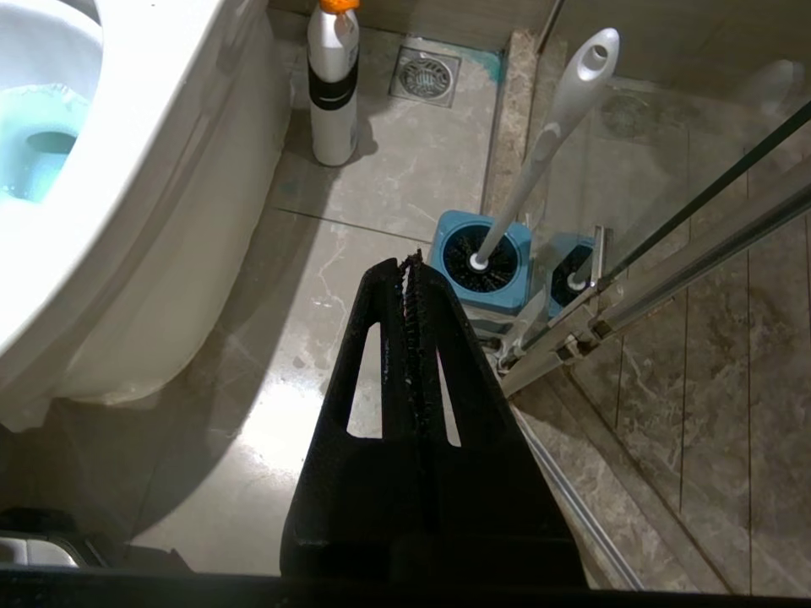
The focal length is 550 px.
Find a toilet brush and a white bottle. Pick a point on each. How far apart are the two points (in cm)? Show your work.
Toilet brush: pixel (479, 254), depth ≈ 55.0 cm
White bottle: pixel (333, 24), depth ≈ 56.7 cm
Difference across the image ≈ 28.4 cm
Depth difference = 56.7 − 55.0 = 1.7 cm
Straight-line distance = √(difference across the image² + depth difference²) = √(28.4² + 1.7²) = 28.5 cm
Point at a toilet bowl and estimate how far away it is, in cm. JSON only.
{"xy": [44, 133], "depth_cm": 53.3}
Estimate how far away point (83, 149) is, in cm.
32.6
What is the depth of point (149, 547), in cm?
61.3
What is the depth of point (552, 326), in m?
0.455
